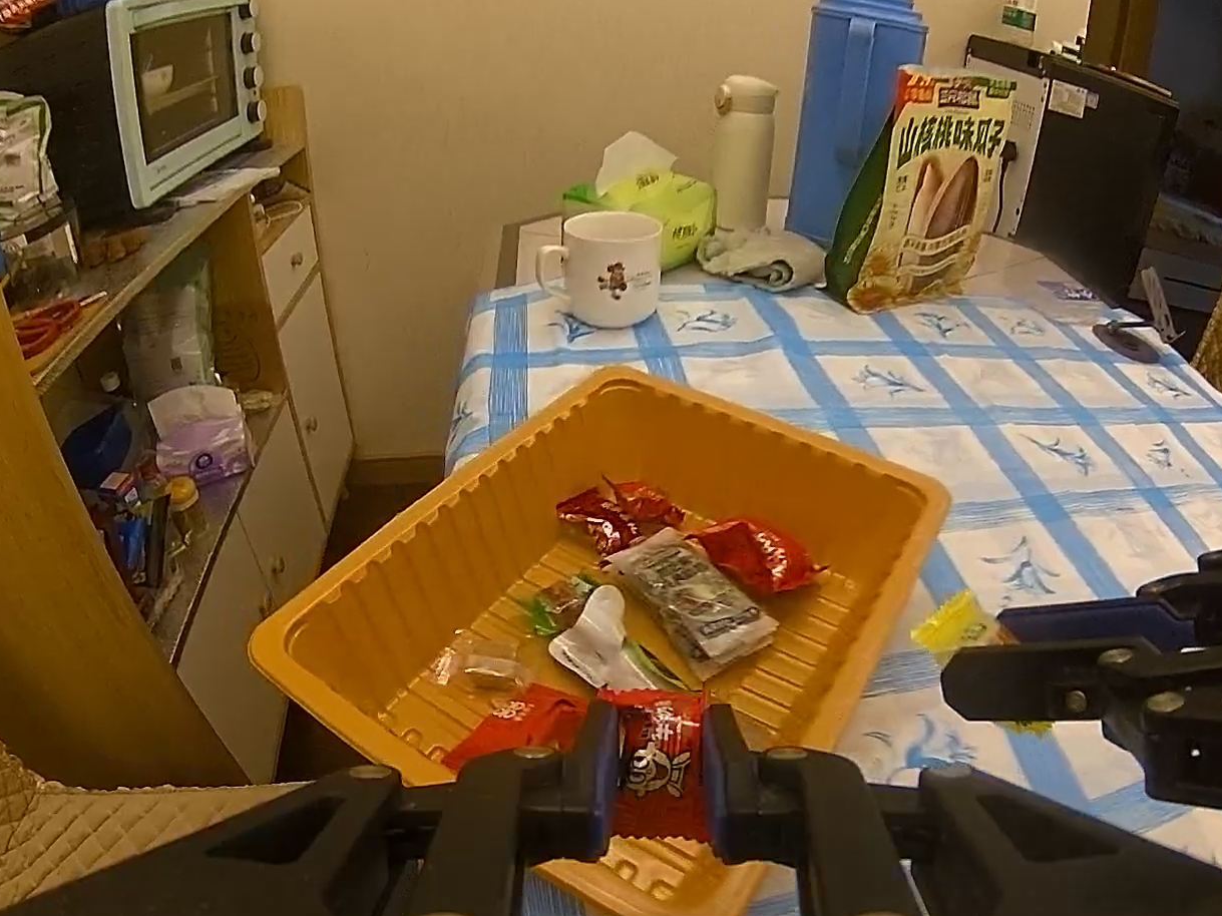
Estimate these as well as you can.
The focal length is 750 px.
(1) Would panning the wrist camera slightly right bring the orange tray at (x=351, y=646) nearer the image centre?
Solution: No.
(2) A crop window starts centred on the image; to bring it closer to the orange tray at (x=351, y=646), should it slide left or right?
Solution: Left.
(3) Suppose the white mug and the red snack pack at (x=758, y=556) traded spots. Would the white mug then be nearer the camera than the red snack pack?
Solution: Yes.
